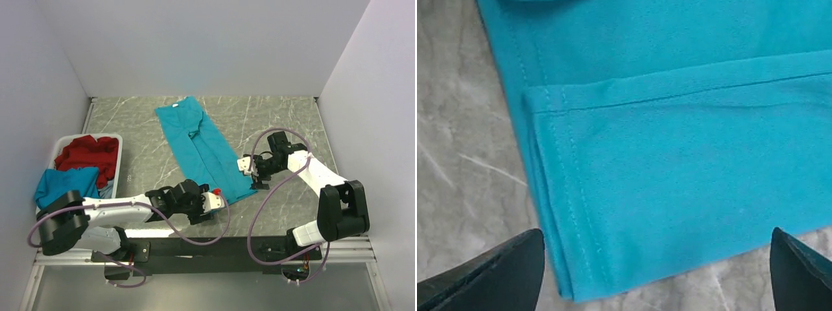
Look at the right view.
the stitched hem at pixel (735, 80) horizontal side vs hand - Right
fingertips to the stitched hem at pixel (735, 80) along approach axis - 9.1 centimetres
